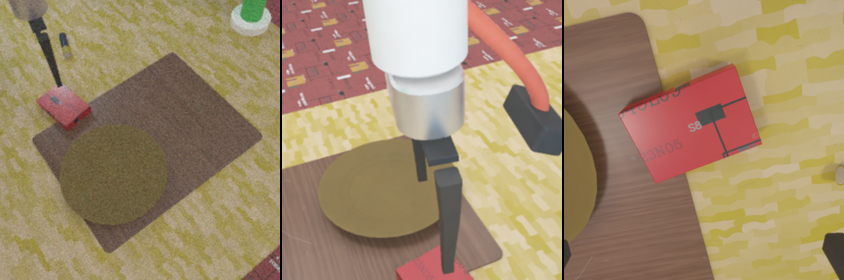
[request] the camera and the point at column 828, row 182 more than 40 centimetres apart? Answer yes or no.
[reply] No
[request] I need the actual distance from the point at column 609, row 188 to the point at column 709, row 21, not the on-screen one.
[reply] 17.3 centimetres
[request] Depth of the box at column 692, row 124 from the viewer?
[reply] 21.3 centimetres
